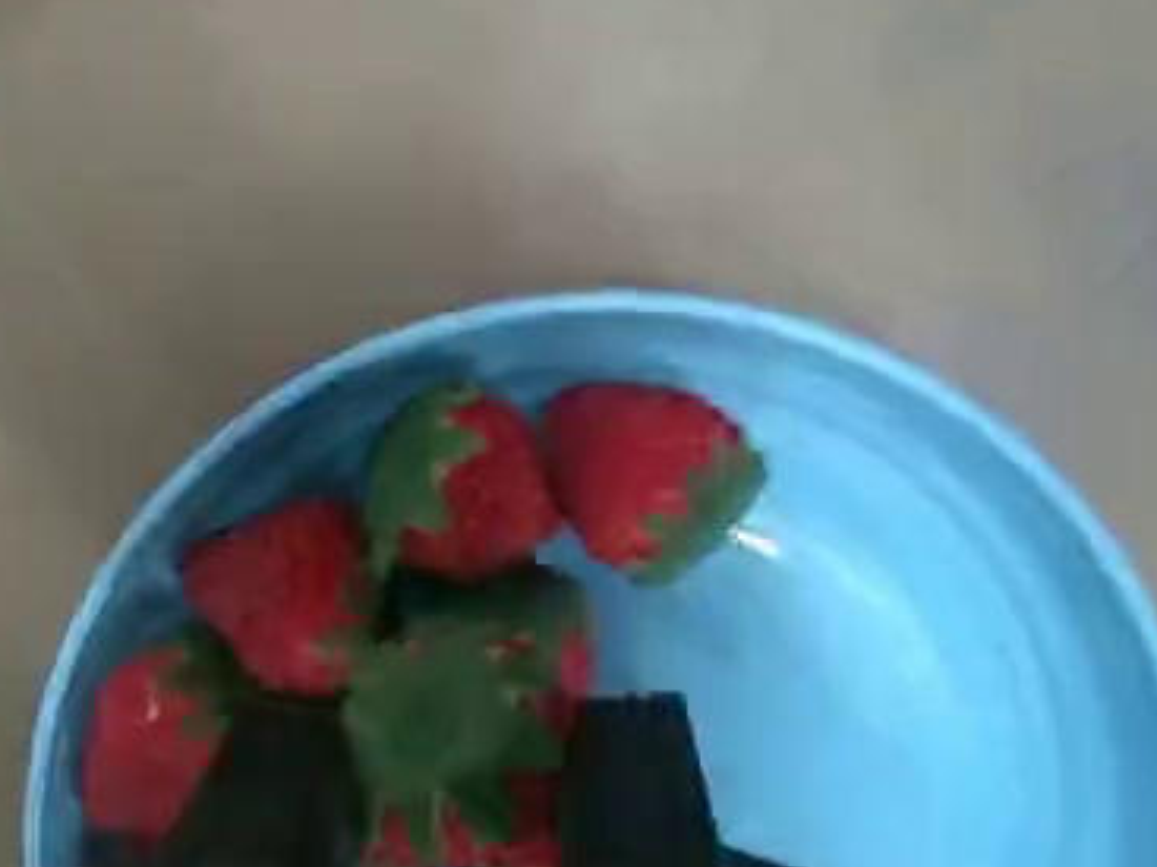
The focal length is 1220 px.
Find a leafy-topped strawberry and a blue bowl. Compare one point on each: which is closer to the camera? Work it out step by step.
Leafy-topped strawberry: at (279, 581), depth ≈ 19.3 cm
Blue bowl: at (925, 663), depth ≈ 22.0 cm
Depths: 19.3 < 22.0
Closer: leafy-topped strawberry
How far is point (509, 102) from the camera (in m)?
0.211
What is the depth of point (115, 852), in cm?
20.7
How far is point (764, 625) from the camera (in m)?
0.219
